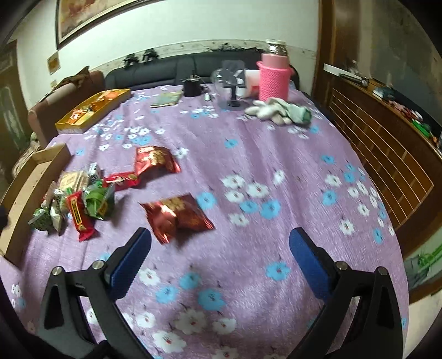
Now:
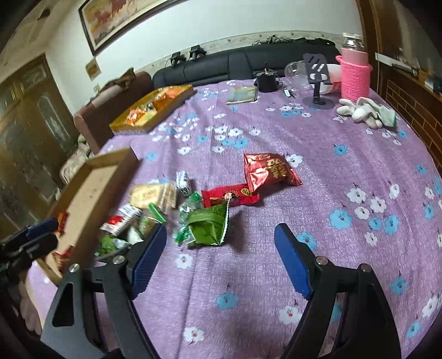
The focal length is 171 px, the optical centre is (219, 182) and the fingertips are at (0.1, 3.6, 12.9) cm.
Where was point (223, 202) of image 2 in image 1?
[115, 184]
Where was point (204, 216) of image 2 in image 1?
[92, 195]
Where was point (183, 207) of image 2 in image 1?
[87, 190]
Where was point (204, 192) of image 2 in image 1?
[105, 177]
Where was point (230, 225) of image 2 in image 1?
[117, 203]
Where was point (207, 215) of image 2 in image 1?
[94, 194]
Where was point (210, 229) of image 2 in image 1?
[94, 205]
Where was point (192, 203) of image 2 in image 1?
[95, 186]
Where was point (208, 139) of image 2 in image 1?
[123, 137]
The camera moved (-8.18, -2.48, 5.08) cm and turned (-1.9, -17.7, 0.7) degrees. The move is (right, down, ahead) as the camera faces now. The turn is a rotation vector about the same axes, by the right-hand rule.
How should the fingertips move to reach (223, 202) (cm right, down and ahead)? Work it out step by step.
Same point in image 1: (115, 184)
Lens distortion: too large to triangulate
Depth by eye ~ 19.2 cm
Right of the camera = (x - centre x) * depth / focal length = (223 - 219) * 19.2 / 171 = 0.4 cm
Down from the camera = (y - centre y) * depth / focal length = (202 - 182) * 19.2 / 171 = 2.2 cm
Offset = (right, down, depth) - fingertips = (0.4, 2.2, 19.2) - (0.1, 3.6, 12.9) = (0.3, -1.4, 6.3) cm
Would the fingertips close on that exact spot? no
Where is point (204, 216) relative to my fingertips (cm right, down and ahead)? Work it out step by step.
Same point in image 1: (92, 195)
Lens distortion: too large to triangulate
Depth by eye ~ 16.3 cm
Right of the camera ~ -1.4 cm
Down from the camera ~ 3.4 cm
Offset = (right, down, depth) - fingertips = (-1.4, 3.4, 16.3) - (0.1, 3.6, 12.9) = (-1.5, -0.2, 3.4) cm
Would the fingertips close on that exact spot? no
